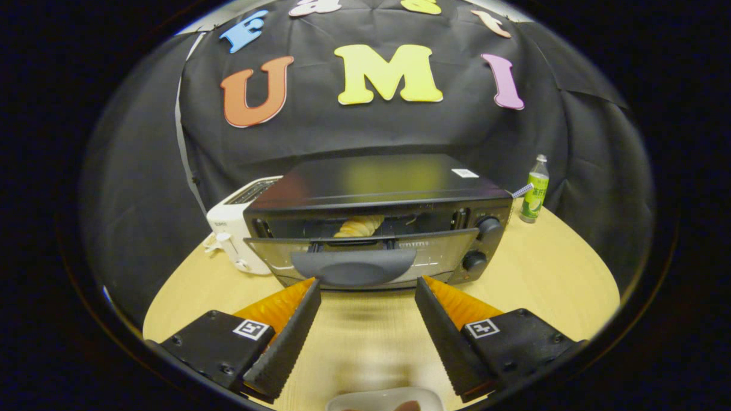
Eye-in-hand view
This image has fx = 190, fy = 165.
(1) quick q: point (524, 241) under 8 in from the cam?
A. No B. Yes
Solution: A. No
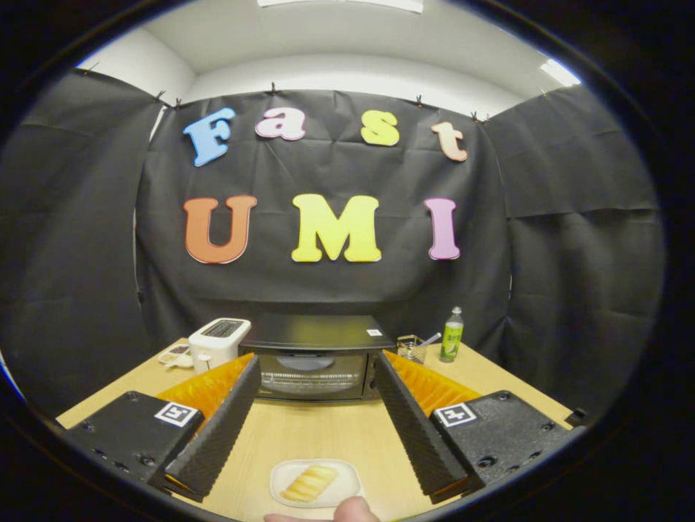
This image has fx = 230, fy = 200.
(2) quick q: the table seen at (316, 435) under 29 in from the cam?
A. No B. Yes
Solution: B. Yes
